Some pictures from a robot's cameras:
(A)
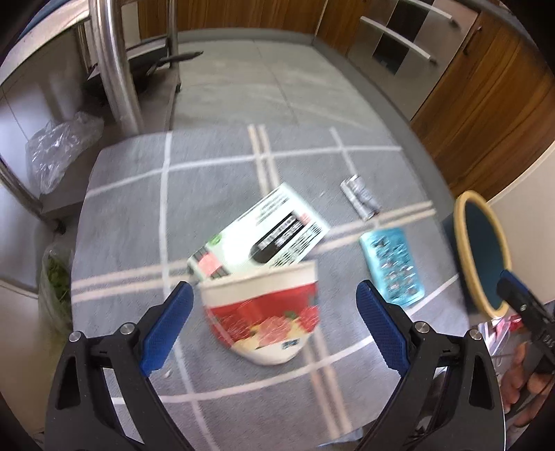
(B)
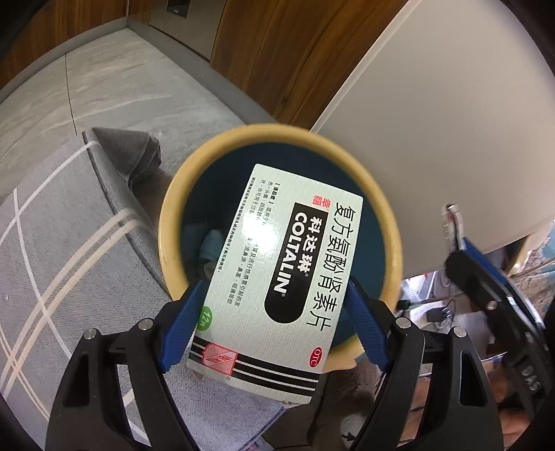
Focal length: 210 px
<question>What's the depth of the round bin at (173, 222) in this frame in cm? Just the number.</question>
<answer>15.2</answer>
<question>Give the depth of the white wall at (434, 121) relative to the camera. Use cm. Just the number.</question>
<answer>17.1</answer>
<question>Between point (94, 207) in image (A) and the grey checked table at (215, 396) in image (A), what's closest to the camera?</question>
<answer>grey checked table at (215, 396) in image (A)</answer>
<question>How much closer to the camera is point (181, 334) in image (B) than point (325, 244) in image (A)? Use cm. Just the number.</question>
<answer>15.0</answer>
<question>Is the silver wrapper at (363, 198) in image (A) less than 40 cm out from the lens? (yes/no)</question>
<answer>Yes.</answer>
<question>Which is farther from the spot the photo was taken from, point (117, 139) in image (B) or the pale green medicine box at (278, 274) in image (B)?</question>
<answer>point (117, 139) in image (B)</answer>
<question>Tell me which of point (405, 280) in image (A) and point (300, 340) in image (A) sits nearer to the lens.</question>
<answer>point (300, 340) in image (A)</answer>
